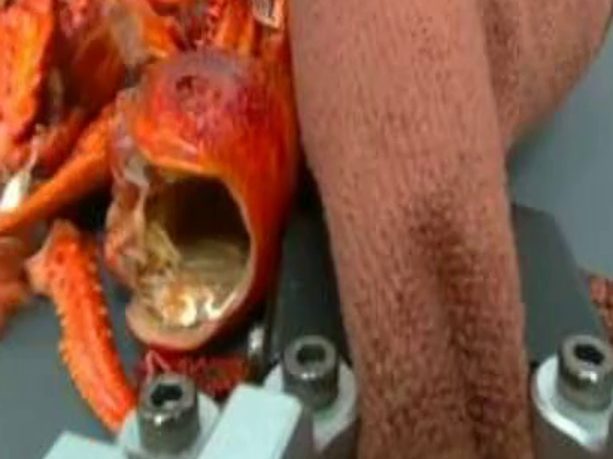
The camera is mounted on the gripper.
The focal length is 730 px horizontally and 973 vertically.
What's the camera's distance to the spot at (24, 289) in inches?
Around 5.3 in.
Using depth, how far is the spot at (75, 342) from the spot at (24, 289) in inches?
0.6 in
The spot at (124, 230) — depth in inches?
4.8 in or so.
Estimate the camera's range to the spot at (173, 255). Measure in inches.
It's 4.9 in away.
